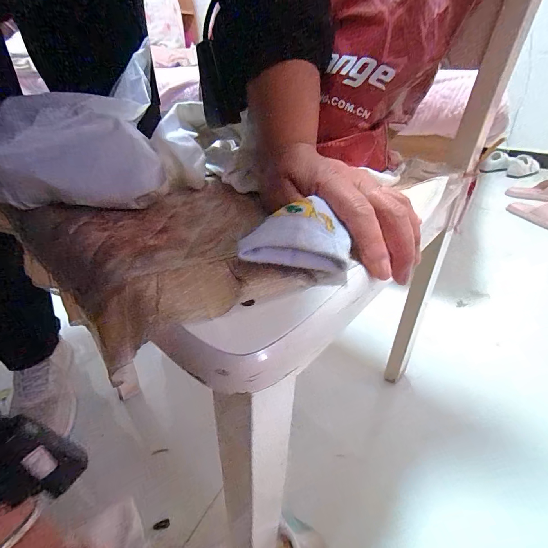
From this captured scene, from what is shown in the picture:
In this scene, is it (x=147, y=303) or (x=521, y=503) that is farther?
(x=521, y=503)

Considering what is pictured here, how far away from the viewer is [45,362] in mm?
558

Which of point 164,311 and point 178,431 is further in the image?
point 178,431

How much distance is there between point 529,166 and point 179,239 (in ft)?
6.294

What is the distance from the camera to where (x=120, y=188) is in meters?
0.247

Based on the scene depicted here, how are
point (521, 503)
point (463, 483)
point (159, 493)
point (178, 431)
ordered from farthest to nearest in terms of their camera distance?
point (463, 483) > point (521, 503) > point (178, 431) > point (159, 493)

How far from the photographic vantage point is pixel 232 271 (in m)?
0.196

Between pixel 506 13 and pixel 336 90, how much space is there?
0.630 feet

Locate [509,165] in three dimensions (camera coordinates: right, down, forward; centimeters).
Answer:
(117.8, -54.2, 157.4)

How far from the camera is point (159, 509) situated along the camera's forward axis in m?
0.444

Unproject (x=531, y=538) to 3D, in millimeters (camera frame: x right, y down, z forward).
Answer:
(874, 900, 1071)

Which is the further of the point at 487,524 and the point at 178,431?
the point at 487,524

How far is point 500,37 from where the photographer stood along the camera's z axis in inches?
12.58

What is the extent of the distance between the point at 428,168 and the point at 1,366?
0.691 metres

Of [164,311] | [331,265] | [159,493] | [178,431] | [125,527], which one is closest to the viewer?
[164,311]

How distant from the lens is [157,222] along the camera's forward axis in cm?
25.5

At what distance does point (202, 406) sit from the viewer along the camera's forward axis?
561mm

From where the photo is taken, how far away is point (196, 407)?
0.558 metres

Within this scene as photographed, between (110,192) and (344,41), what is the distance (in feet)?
0.836

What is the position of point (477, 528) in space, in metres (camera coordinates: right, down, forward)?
(0.745, 0.931, 1.152)

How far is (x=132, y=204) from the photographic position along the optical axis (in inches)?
10.31

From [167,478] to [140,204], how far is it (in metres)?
0.430

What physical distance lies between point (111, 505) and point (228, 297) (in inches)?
12.93
